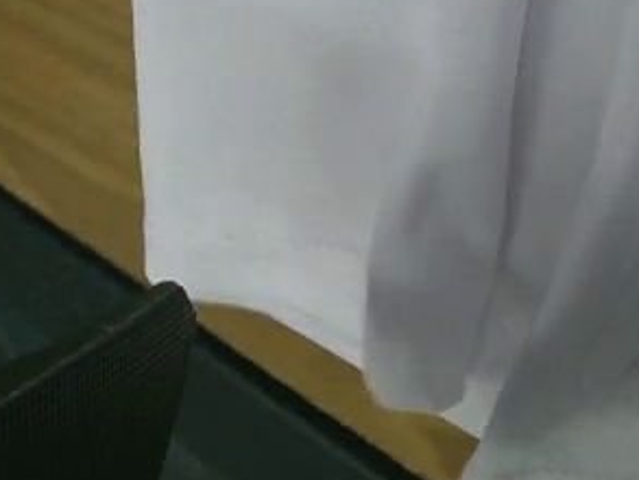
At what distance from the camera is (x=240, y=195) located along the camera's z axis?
0.210 meters

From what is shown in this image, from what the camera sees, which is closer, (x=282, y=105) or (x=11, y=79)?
(x=282, y=105)

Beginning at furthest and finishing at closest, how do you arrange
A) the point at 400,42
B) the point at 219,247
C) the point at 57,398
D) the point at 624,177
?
the point at 219,247
the point at 400,42
the point at 624,177
the point at 57,398

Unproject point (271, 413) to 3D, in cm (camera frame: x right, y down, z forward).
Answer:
(-1.2, 4.7, 24.3)

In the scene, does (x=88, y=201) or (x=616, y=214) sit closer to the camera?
(x=616, y=214)

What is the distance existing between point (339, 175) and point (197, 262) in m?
0.056

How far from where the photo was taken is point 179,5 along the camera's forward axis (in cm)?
19.9

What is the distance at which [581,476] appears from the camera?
0.170 m

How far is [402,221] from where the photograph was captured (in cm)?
17.4

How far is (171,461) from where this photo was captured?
287 mm

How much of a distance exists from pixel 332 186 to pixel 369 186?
0.011m

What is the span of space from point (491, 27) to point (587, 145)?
0.027 meters

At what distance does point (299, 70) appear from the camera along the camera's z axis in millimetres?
183

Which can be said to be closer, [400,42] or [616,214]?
[616,214]

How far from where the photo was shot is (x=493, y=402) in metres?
0.172

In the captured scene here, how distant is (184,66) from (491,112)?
0.275ft

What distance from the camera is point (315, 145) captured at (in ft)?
0.619

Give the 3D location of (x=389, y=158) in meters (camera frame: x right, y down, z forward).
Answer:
(0.014, -0.017, 0.175)

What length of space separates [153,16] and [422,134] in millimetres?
79

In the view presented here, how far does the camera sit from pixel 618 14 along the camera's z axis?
13.2 cm

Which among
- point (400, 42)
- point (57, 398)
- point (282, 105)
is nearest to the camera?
point (57, 398)

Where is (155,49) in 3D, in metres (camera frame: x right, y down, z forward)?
(-0.038, -0.046, 0.210)
